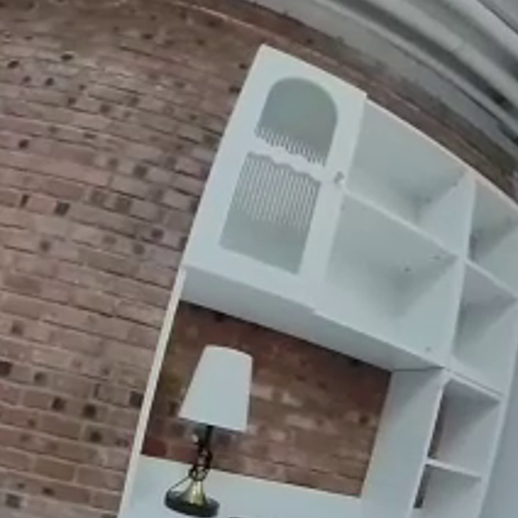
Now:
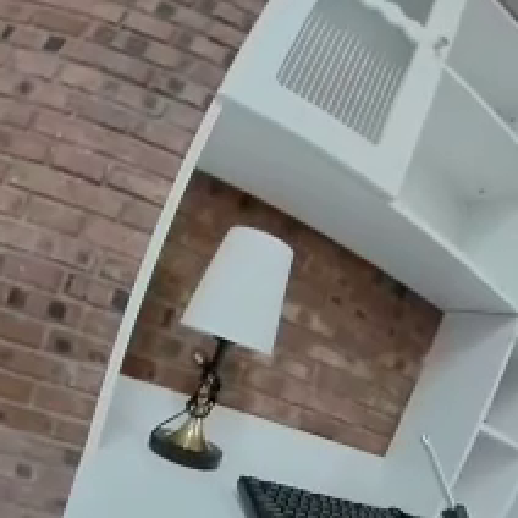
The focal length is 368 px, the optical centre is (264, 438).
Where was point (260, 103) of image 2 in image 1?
[209, 264]
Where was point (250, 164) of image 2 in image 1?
[214, 297]
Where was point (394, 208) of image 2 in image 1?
[318, 315]
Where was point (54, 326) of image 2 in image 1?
[89, 422]
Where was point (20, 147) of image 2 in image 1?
[49, 293]
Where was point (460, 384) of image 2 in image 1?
[407, 430]
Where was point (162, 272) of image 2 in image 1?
[165, 376]
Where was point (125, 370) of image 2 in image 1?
[145, 450]
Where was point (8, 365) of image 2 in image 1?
[55, 453]
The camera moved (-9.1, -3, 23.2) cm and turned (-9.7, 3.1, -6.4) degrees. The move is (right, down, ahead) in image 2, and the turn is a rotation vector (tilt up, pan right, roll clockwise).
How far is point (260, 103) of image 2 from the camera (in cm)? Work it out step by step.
Same point in image 1: (209, 264)
Lens distortion: too large to triangulate
Depth ≈ 38.9 cm
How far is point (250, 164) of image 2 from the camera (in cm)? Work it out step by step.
Same point in image 1: (214, 297)
Lens distortion: too large to triangulate
Depth ≈ 54.6 cm
